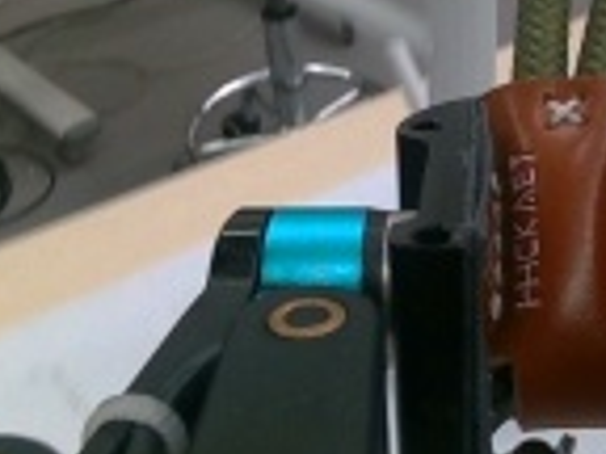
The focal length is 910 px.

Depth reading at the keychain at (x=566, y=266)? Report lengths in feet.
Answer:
0.3 feet
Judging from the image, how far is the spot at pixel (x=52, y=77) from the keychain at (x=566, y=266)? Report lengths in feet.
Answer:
6.0 feet
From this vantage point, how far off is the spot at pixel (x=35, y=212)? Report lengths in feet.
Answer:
4.9 feet
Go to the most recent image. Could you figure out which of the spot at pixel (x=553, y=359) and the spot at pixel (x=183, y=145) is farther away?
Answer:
The spot at pixel (x=183, y=145)
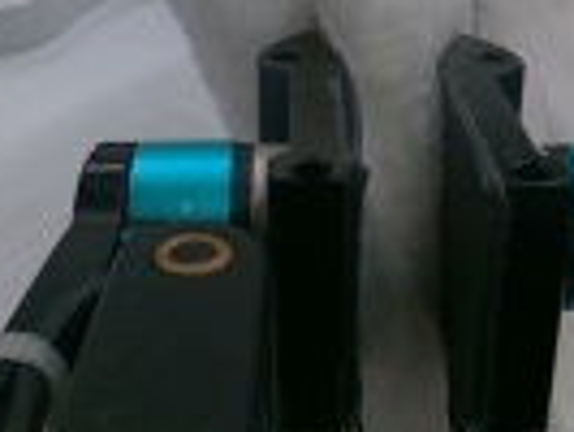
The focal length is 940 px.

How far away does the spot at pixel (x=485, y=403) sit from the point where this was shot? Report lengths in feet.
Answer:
0.3 feet
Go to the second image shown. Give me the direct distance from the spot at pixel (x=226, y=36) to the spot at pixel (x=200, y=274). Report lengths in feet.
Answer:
0.2 feet
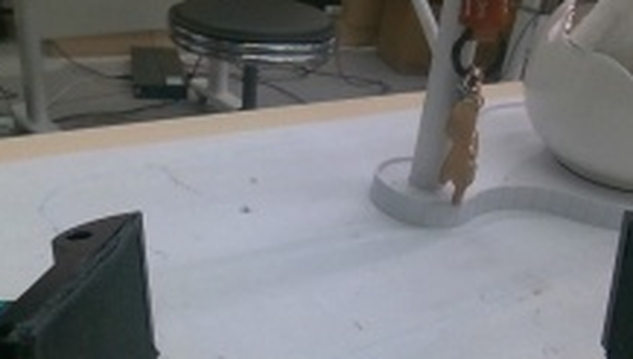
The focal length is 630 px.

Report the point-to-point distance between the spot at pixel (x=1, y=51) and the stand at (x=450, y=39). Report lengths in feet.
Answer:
8.0 feet
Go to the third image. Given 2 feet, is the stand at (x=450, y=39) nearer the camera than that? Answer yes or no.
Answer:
Yes
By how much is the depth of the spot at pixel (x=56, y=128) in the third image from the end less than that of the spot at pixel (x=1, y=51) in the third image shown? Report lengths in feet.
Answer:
2.7 feet
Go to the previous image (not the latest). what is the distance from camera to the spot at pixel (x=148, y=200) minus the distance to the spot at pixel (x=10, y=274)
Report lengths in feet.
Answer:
-0.4 feet
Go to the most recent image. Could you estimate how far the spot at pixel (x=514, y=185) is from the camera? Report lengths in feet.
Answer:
1.2 feet
